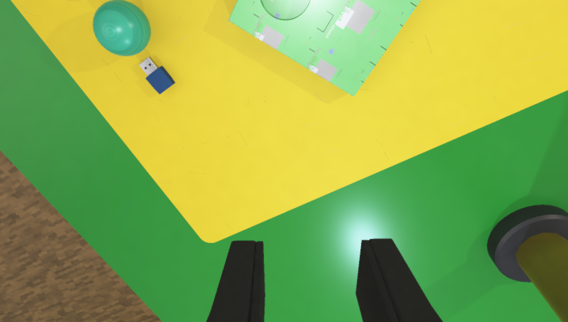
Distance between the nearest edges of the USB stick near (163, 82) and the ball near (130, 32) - 1.0 cm
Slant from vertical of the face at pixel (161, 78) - 89°
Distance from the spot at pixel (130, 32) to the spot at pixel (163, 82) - 5.5 cm
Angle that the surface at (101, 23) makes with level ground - 24°
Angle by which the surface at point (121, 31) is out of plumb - 67°
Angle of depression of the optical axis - 63°
